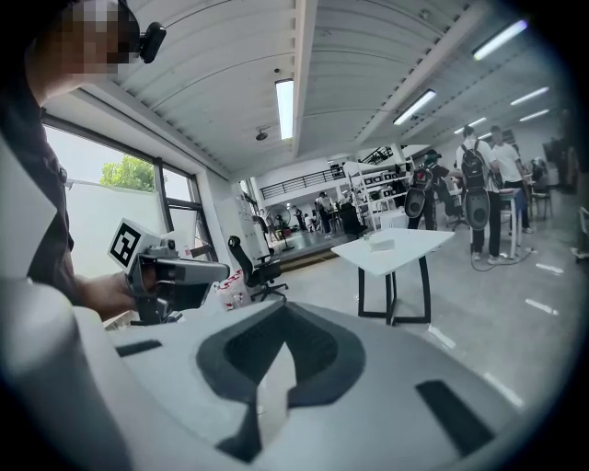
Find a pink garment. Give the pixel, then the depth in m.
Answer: not visible
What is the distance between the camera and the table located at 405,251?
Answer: about 0.6 m
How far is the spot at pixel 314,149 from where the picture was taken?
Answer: about 3.4 m
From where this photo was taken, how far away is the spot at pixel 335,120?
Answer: about 2.3 m
